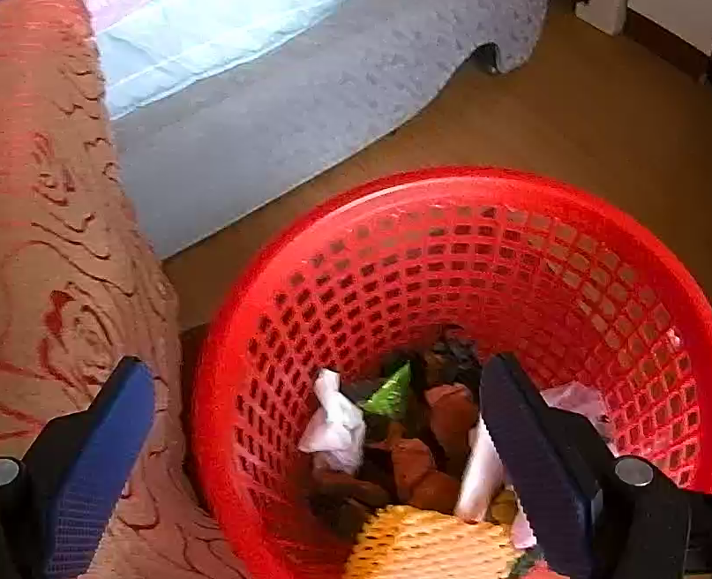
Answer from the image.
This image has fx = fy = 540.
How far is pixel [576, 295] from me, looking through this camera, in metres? 0.257 metres from the camera.
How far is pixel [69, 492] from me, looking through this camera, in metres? 0.071 metres from the camera.
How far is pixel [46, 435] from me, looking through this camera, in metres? 0.081 metres from the camera.
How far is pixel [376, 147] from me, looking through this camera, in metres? 1.043 metres from the camera.
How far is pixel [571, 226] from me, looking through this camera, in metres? 0.238 metres from the camera.
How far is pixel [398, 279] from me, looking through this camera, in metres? 0.279 metres from the camera.
